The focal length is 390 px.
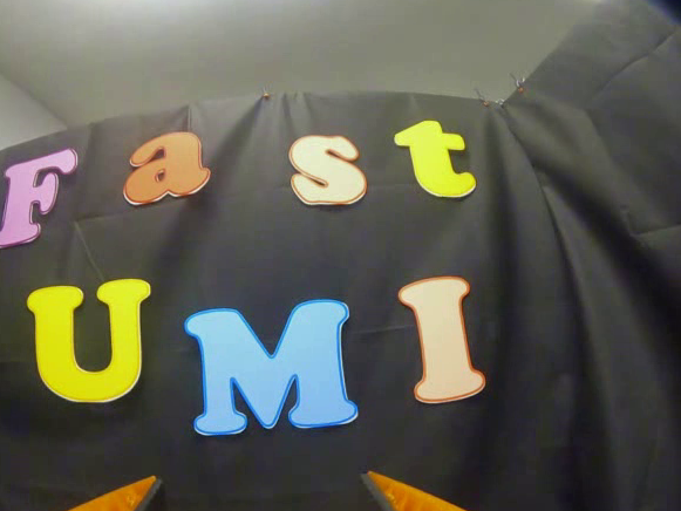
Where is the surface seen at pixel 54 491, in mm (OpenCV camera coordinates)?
(-642, 603, 510)

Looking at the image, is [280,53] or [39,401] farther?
[280,53]

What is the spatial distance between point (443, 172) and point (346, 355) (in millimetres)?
627

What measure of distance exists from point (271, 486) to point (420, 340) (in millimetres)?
490

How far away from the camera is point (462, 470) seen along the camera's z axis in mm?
717

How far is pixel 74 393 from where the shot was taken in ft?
2.057

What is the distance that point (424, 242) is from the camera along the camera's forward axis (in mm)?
921

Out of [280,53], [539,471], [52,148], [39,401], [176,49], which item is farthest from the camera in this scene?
[280,53]

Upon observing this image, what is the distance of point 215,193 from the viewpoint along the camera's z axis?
2.904 feet

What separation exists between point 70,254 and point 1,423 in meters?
0.529

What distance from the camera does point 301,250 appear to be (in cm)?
85.8

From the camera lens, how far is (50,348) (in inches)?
25.61

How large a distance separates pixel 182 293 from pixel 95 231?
0.308m

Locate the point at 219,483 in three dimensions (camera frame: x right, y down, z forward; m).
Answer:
(-0.234, 0.537, 0.620)

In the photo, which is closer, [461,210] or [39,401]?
[39,401]

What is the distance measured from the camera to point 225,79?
238.6 cm

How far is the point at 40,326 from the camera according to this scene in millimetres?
662

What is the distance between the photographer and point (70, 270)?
2.421 feet

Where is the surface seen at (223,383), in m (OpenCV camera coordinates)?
(-0.238, 0.300, 0.707)

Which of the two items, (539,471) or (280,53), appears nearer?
(539,471)

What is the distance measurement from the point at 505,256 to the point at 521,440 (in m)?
0.514

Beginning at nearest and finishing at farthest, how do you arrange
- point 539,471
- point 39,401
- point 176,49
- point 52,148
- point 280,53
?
point 39,401 → point 539,471 → point 52,148 → point 176,49 → point 280,53

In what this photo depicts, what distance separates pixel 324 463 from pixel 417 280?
50.9cm
